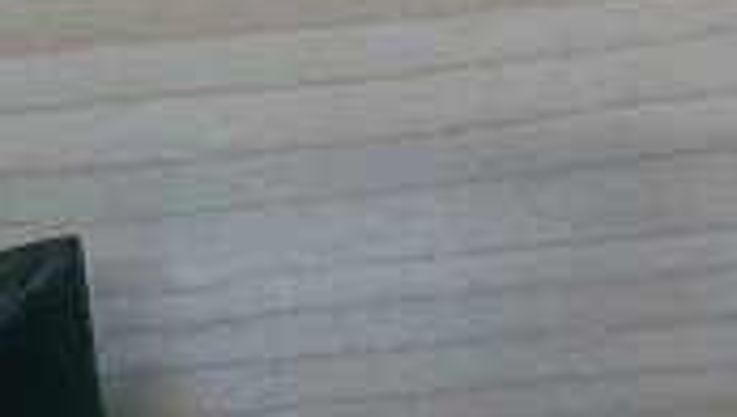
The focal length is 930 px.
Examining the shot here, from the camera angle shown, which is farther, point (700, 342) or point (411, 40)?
point (411, 40)

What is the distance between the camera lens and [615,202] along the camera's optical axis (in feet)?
0.35

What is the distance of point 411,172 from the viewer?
11.0 centimetres

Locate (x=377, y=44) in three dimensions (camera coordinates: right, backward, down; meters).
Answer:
(0.001, -0.119, -0.021)

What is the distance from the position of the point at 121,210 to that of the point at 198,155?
11 mm

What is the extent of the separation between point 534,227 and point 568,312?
11 mm

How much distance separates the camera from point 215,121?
0.12 meters

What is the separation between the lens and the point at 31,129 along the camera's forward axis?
11.6 cm

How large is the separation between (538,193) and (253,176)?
34 mm

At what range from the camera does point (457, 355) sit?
0.10 meters

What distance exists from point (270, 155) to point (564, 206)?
0.116 ft

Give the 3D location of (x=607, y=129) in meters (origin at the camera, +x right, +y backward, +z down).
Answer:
(0.029, -0.111, -0.010)

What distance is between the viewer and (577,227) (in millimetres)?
105

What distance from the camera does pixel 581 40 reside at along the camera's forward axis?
11.7cm

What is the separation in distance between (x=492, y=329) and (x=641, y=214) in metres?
0.02

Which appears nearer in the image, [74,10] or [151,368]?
[151,368]

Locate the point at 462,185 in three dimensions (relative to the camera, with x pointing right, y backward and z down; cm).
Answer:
(1.1, -10.9, -0.3)

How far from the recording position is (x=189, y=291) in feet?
0.34

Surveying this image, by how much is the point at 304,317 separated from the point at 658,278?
4.0cm

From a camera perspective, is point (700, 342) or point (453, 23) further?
point (453, 23)

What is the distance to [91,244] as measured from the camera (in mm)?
109
